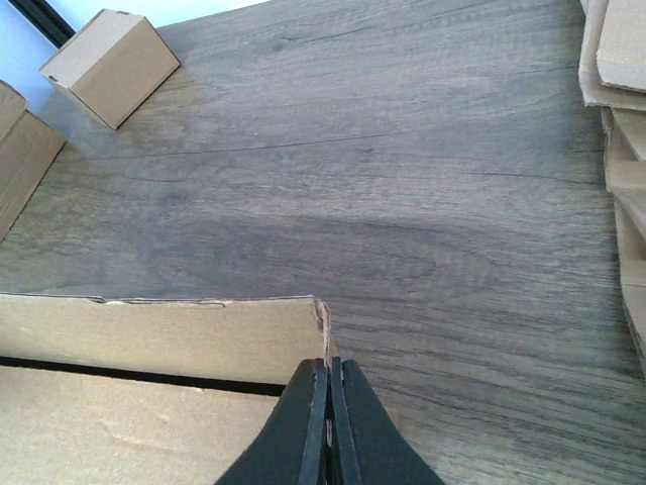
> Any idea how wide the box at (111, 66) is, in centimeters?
roughly 11 centimeters
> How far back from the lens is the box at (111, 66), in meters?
roughly 0.41 meters
